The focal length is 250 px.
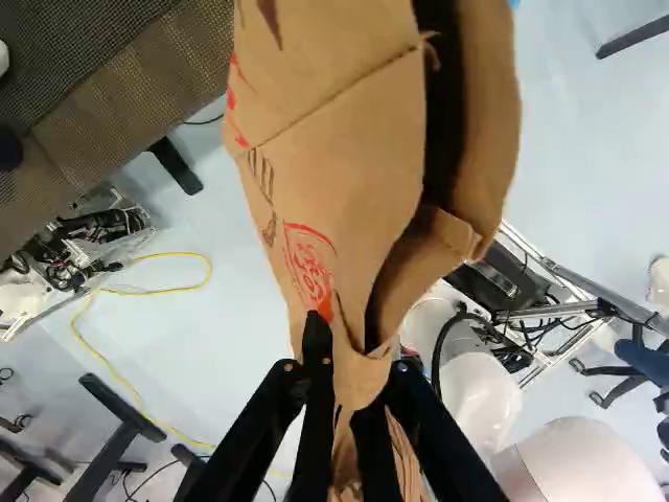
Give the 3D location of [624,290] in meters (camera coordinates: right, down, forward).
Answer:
(1.392, 0.140, 1.197)

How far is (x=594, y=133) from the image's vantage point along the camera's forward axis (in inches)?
36.99

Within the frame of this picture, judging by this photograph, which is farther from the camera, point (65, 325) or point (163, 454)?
point (163, 454)

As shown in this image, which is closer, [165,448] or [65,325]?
[65,325]

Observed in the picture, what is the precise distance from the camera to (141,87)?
34.8cm

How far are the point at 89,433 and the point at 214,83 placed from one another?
2290mm

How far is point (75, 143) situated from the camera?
1.213ft

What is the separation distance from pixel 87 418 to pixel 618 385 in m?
3.126

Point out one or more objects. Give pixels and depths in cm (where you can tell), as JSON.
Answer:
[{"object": "bag", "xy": [335, 178]}, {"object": "table", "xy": [125, 94], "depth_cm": 35.0}]

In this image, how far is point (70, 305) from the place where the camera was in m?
1.170

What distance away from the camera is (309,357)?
0.421ft

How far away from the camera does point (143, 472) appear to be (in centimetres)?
160.9

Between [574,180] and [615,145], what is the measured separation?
0.194m

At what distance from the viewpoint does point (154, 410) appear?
57.05 inches

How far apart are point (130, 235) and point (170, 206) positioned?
0.243 metres

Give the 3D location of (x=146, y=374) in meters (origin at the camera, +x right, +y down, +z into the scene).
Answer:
(-1.088, 0.622, 1.352)

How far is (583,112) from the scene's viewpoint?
911mm

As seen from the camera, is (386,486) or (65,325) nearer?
(386,486)
